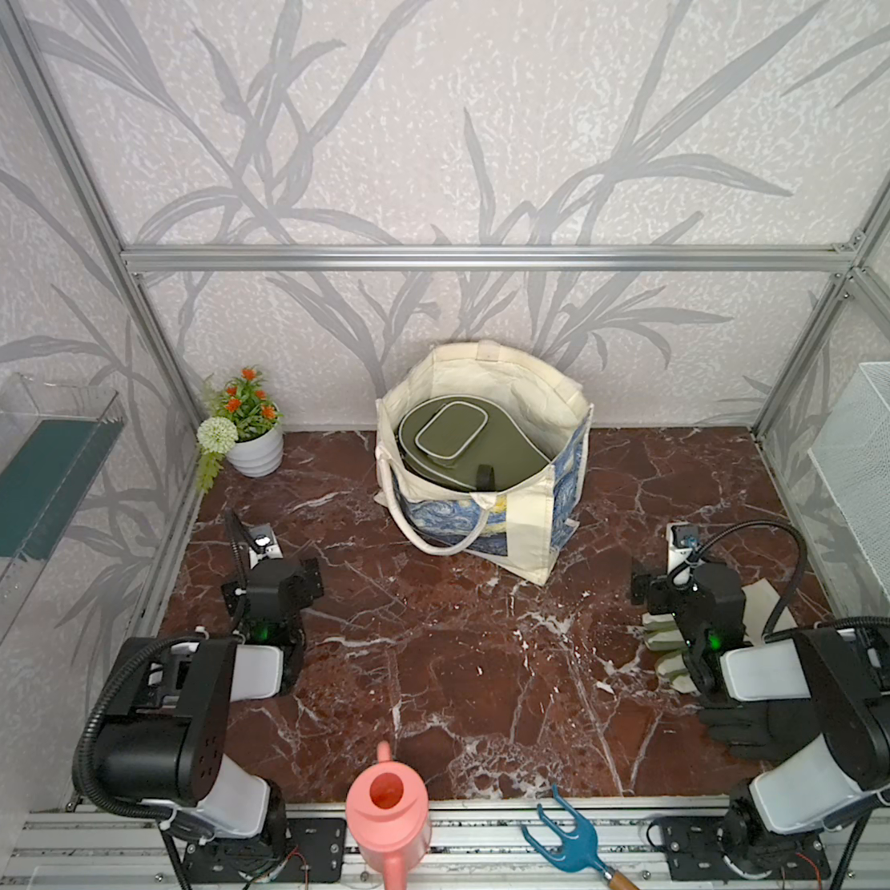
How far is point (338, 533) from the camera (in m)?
1.08
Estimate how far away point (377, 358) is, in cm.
114.1
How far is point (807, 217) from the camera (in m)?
0.94
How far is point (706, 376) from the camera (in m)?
1.19
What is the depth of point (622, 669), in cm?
90.8
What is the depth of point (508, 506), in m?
0.90
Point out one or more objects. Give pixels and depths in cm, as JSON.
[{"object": "pink watering can", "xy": [389, 825], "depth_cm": 66.9}]
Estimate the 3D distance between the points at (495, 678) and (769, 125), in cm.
89.7
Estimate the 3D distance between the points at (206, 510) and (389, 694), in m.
0.50
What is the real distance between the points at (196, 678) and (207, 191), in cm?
74.4
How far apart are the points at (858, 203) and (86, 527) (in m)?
1.30
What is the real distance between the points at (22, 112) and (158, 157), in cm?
15.9
